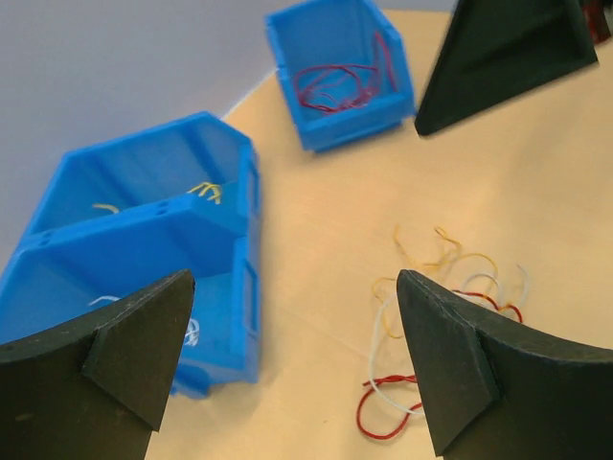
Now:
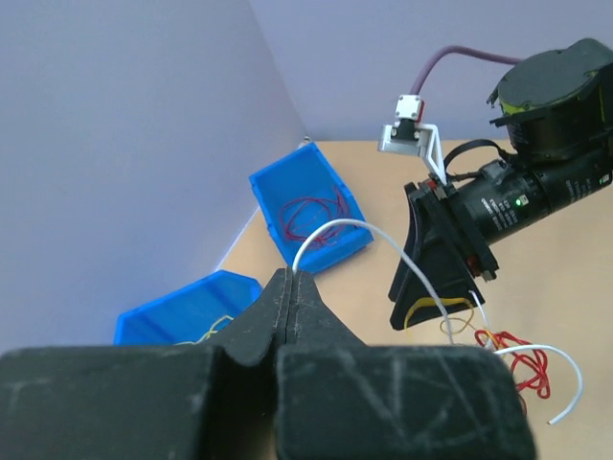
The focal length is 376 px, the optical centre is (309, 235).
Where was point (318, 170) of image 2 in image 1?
[356, 25]
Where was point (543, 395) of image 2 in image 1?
out of view
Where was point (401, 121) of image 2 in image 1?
moved
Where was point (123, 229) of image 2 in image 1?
[78, 31]
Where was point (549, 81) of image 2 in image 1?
moved
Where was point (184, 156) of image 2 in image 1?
out of view
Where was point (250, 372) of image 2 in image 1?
on the gripper
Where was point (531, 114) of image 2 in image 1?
moved
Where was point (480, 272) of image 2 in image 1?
moved
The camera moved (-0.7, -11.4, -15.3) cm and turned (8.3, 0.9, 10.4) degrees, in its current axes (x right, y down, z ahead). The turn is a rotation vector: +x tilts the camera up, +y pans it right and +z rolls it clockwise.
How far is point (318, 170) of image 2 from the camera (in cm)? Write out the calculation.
In image 1: (356, 25)
Lens distortion: small
Without the rotation = (356, 25) rotated by (-8.3, -0.9, -10.4) degrees = (316, 87)
Shift in y = 87 − 170 = -83 px
Pixels from centre = 87 − 235 = -148 px
Depth = (focal length × move down − pixels from centre × move ahead) / shift = (376 × (-11.4) − (-148) × (-15.3)) / (-83) = (-4286.4 − 2264.4) / (-83) = -6550.8 / (-83) = 78.9 cm
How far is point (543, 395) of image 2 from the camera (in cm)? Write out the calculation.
In image 1: out of view, so can't triangulate
Depth by eye ≈ 43.7 cm
